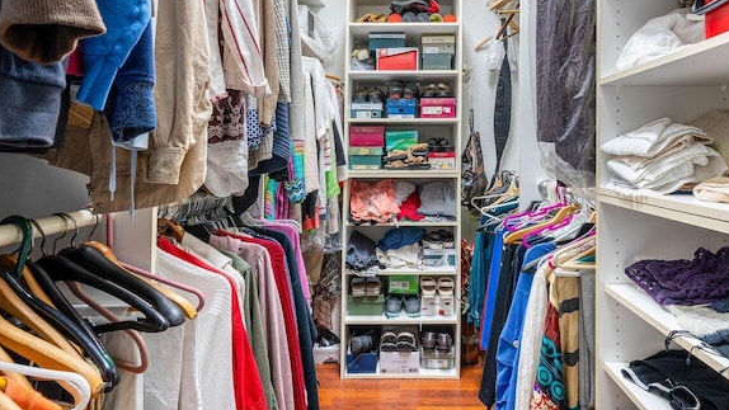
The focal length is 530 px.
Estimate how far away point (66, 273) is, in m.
0.99
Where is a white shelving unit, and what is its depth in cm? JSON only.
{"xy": [428, 128], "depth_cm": 327.3}
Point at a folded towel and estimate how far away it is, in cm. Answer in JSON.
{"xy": [654, 138], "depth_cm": 124.7}
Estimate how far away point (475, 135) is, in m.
3.20
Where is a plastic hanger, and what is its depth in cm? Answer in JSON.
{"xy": [109, 287], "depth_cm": 98.8}
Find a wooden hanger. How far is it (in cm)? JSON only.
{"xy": [153, 282], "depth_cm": 108.7}
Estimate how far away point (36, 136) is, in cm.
67.0
